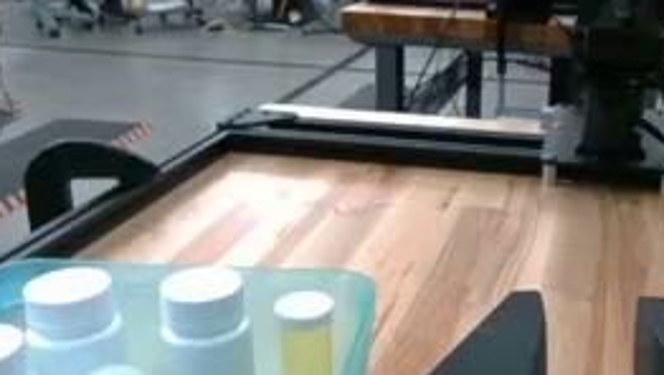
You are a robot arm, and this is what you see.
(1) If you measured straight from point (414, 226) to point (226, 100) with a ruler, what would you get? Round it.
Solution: About 385 cm, straight-line.
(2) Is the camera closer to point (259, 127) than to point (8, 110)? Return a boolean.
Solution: true
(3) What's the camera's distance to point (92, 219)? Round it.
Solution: Looks like 64 cm.
